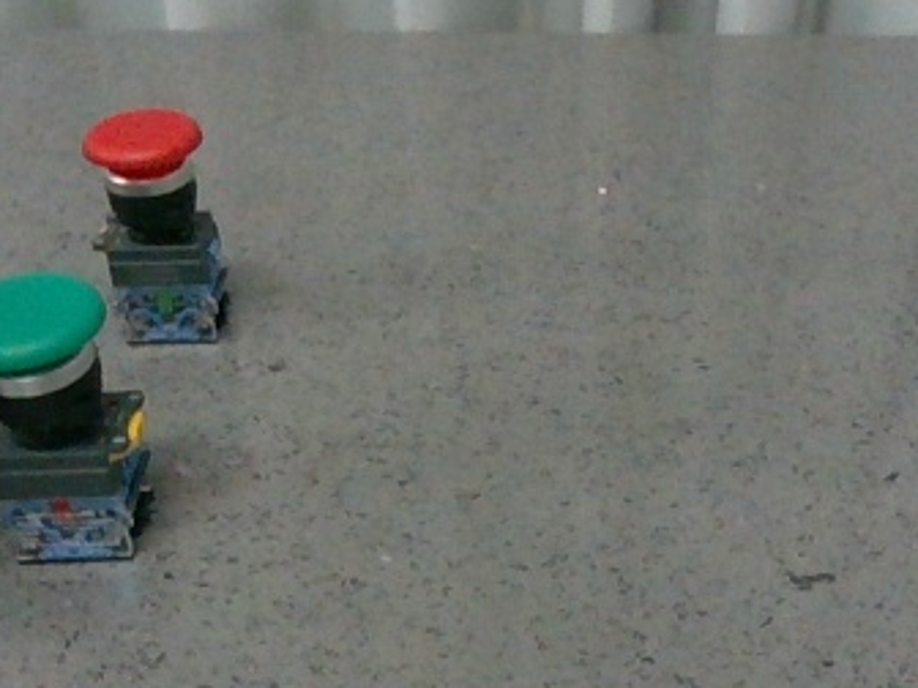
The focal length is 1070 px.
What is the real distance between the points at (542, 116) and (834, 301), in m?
0.206
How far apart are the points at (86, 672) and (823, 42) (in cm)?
57.9
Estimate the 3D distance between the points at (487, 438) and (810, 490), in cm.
10.1
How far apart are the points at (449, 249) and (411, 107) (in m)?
0.149
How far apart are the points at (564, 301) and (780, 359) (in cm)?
8.3
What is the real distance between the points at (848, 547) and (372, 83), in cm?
38.5
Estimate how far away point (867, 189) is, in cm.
49.3
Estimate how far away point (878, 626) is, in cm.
28.3
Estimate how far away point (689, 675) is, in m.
0.270
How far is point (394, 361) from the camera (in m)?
0.378
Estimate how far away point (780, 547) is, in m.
0.306
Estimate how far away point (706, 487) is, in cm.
32.6
